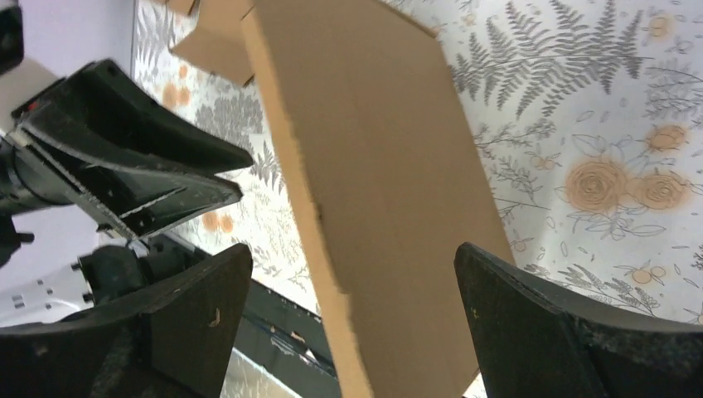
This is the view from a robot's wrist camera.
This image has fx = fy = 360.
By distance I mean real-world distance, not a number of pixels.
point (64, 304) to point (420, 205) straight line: 18.9 inches
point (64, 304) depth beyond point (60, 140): 9.6 inches
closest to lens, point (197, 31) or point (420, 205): Point (420, 205)
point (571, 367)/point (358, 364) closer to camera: Point (571, 367)
